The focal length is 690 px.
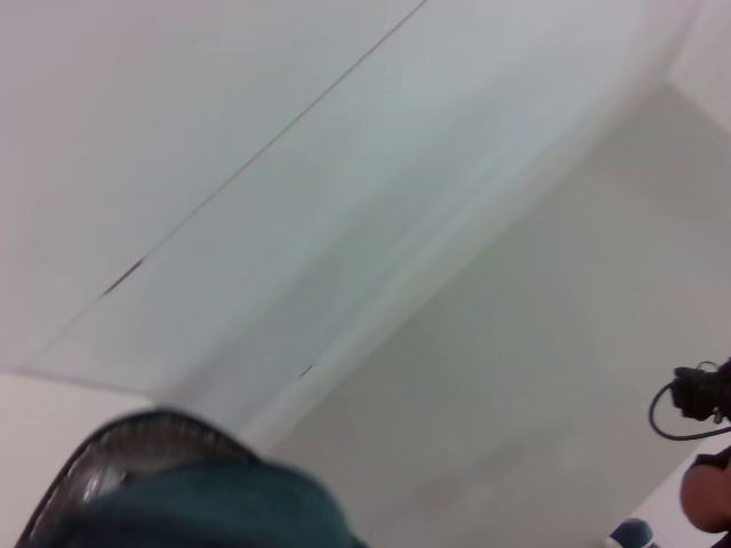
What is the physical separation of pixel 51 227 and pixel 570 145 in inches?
40.82

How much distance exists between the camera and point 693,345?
147.9 centimetres

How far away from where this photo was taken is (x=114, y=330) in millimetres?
671

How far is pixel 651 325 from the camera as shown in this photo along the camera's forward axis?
147.8 centimetres

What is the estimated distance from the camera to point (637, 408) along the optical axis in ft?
4.851

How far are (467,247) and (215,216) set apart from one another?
823 mm

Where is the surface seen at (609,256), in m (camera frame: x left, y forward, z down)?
(-0.529, 1.477, -0.044)

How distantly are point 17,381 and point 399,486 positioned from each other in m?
1.017

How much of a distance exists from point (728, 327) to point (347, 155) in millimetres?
1120

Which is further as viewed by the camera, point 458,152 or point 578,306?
point 578,306

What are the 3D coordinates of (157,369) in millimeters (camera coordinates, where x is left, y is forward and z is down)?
(232, 806, 106)

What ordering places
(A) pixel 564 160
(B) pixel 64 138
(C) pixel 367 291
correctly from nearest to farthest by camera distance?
(B) pixel 64 138, (C) pixel 367 291, (A) pixel 564 160

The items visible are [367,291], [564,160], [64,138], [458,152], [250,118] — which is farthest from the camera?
[564,160]

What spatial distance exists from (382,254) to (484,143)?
0.218 meters

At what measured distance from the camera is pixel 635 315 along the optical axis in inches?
58.18

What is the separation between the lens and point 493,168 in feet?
3.566

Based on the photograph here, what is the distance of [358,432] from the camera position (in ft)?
4.856

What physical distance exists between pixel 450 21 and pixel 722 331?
112.8 centimetres

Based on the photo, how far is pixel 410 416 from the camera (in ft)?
4.855

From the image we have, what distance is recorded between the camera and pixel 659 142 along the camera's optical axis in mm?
1474

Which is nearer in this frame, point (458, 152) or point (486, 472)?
point (458, 152)

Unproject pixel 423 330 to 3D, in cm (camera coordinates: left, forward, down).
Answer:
(-13.8, 148.1, 11.4)
